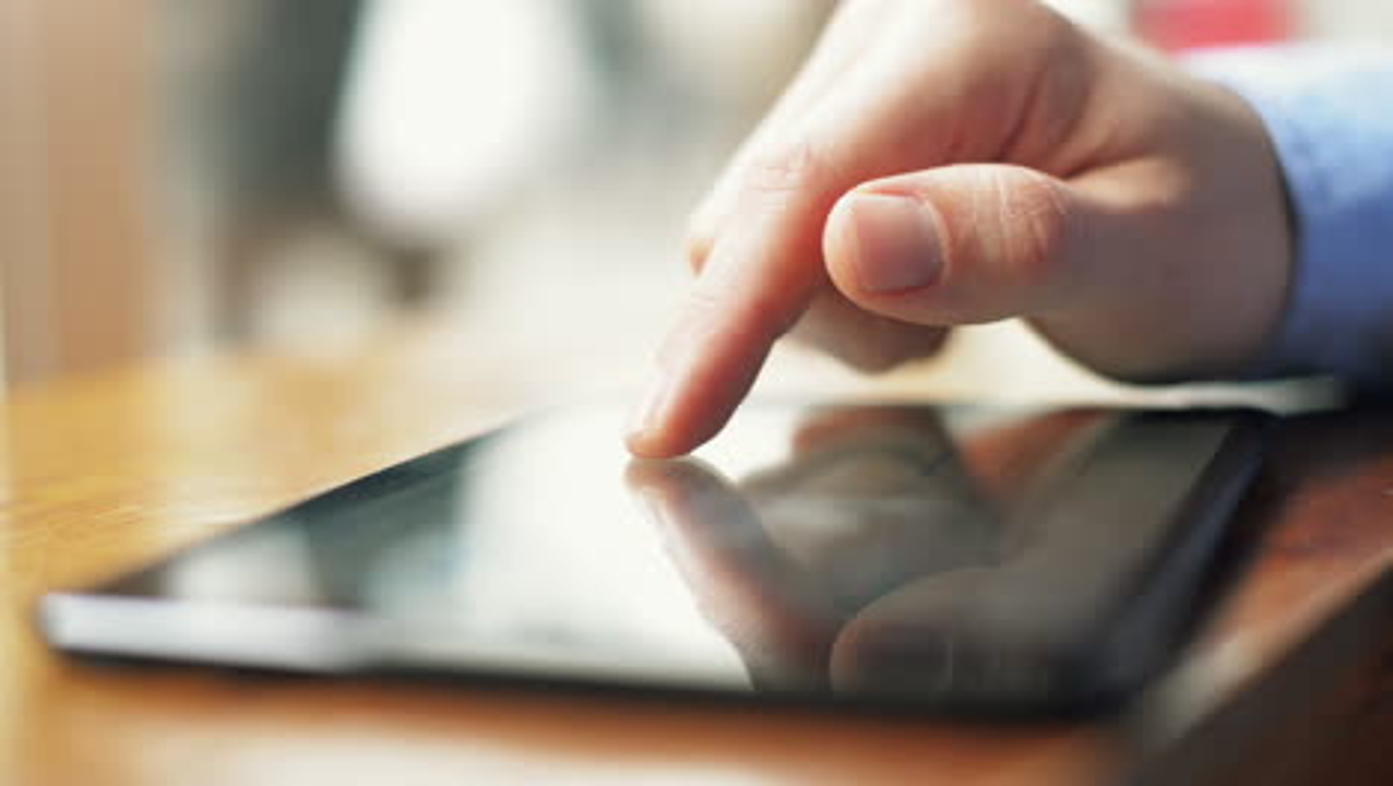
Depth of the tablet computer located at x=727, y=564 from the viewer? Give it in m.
0.416 m
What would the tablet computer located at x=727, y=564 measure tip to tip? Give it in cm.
18.5 cm
